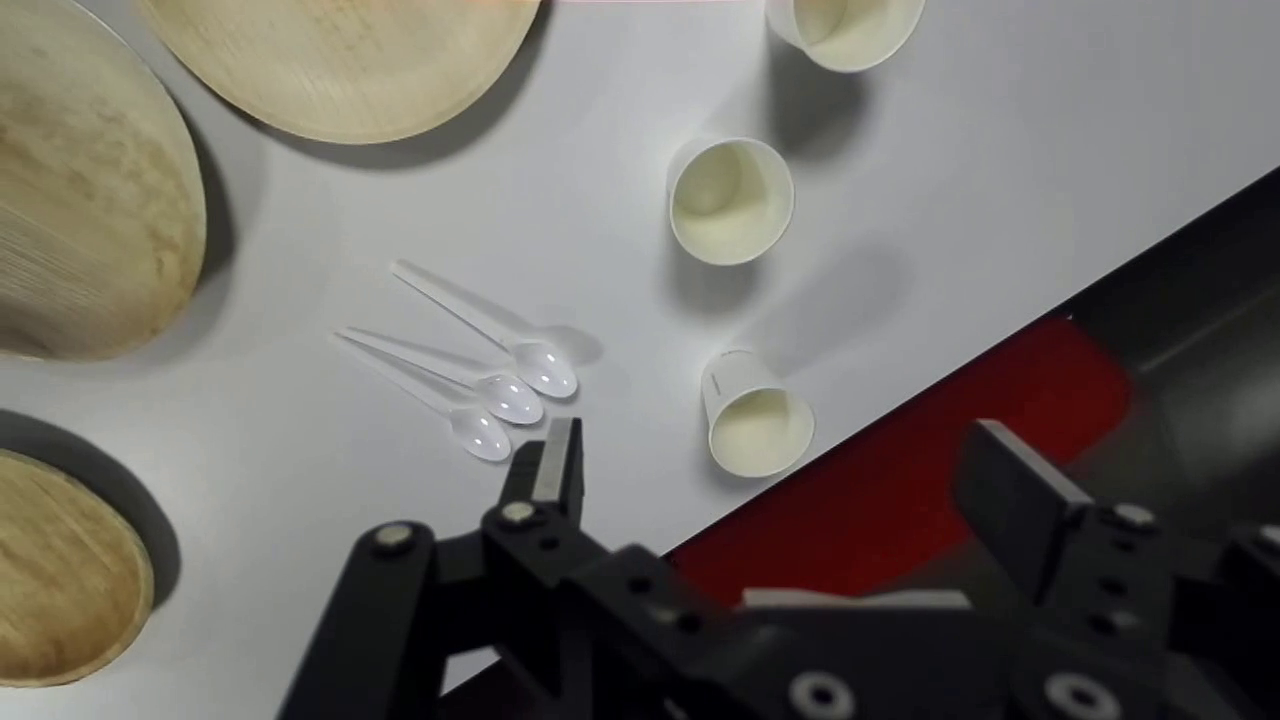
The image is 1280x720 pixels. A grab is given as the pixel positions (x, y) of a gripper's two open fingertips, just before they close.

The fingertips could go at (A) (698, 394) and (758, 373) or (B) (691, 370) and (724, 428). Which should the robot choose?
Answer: B

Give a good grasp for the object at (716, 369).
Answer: [[684, 410], [785, 357]]

